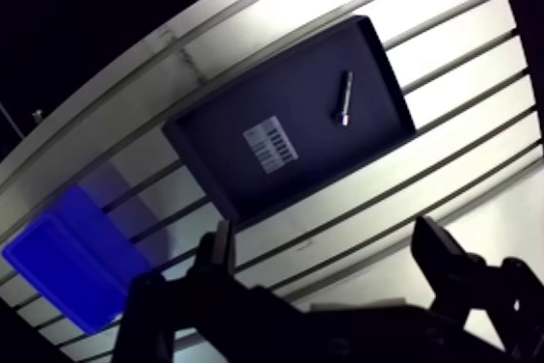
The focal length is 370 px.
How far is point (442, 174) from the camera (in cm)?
39.0
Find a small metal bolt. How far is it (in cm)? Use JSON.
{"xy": [345, 97], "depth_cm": 33.3}
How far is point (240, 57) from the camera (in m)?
0.326
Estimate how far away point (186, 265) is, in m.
0.437
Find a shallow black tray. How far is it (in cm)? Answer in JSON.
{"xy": [316, 159], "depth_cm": 36.9}
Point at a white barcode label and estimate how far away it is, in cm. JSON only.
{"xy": [269, 145], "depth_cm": 36.1}
